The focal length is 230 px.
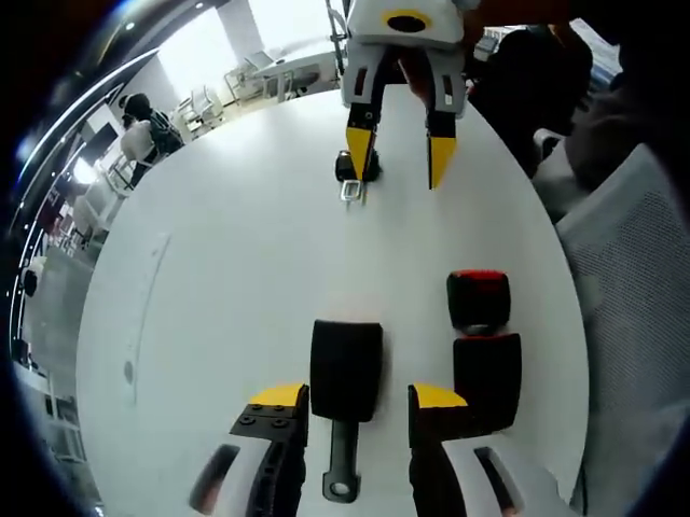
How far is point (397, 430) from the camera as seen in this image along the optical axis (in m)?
0.148

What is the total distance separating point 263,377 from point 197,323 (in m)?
0.109

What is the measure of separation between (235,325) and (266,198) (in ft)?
0.549

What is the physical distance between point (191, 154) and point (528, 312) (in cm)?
75.0

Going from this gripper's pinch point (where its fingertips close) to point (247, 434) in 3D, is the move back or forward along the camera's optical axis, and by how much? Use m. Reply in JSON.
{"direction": "back", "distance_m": 0.061}

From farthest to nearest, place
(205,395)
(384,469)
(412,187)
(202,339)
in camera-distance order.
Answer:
(412,187) → (202,339) → (205,395) → (384,469)

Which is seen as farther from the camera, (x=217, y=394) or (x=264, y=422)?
(x=217, y=394)

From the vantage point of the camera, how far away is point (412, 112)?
13.18 inches

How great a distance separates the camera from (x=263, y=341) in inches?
7.63

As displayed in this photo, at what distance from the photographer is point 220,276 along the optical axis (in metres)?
0.233

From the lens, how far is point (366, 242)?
0.223 meters

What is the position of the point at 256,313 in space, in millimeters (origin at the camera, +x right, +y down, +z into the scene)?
(-98, 40, 207)

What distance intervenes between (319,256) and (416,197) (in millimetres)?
126

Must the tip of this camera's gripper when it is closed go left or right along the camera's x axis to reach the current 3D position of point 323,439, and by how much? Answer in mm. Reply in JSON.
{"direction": "left", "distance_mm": 30}

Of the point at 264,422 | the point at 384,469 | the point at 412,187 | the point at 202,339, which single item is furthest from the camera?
the point at 412,187

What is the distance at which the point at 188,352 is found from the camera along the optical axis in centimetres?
19.8

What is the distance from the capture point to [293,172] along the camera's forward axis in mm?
290

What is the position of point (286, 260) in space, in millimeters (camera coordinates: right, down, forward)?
(-72, -14, 228)

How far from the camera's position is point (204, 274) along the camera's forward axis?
9.40 inches

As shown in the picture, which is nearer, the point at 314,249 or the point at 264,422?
the point at 264,422

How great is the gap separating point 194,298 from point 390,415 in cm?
24.8

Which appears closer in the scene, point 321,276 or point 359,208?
point 321,276

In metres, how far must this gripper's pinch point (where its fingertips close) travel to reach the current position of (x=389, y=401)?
0.066

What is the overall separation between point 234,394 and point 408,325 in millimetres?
176

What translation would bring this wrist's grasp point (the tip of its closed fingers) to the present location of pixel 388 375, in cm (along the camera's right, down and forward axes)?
(2.3, 2.3, 5.3)

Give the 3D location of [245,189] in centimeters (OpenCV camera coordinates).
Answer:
(-16.4, -12.6, 29.4)

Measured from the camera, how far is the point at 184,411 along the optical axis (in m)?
0.168
